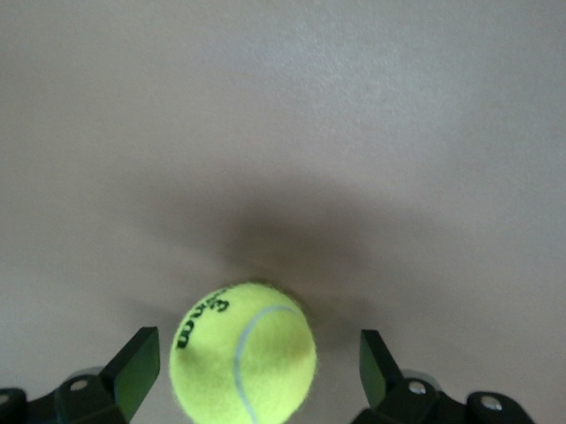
Comparing the spot at (x=408, y=75) with the tennis ball at (x=243, y=353), the nearer to the camera is the tennis ball at (x=243, y=353).
In camera coordinates, the spot at (x=410, y=154) has a depth of 167 mm.
Between the spot at (x=48, y=322) and the spot at (x=168, y=110), the one that lies farther from the camera is the spot at (x=48, y=322).
The z-distance from the camera to the spot at (x=487, y=261) is 173 mm.
